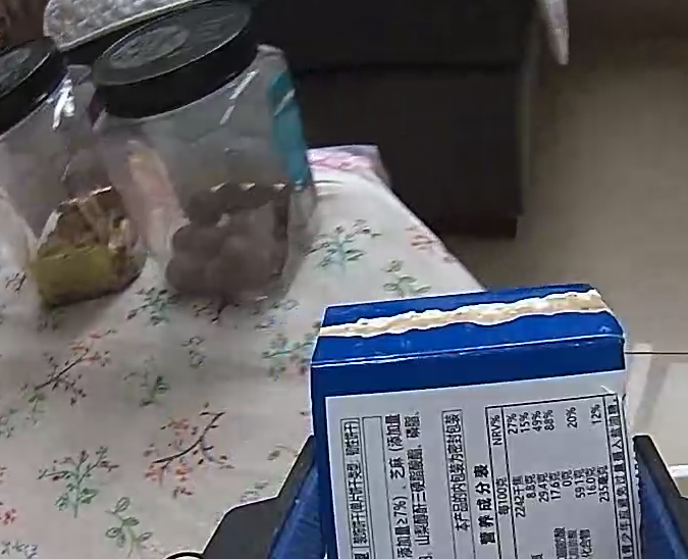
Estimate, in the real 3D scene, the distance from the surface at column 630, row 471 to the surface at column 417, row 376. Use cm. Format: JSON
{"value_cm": 4}

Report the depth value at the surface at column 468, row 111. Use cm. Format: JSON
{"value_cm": 60}

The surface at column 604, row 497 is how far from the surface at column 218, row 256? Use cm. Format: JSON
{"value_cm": 31}

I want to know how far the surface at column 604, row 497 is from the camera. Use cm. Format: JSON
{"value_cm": 10}

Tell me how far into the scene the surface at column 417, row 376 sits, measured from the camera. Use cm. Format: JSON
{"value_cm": 11}

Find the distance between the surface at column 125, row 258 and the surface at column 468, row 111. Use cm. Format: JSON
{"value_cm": 36}

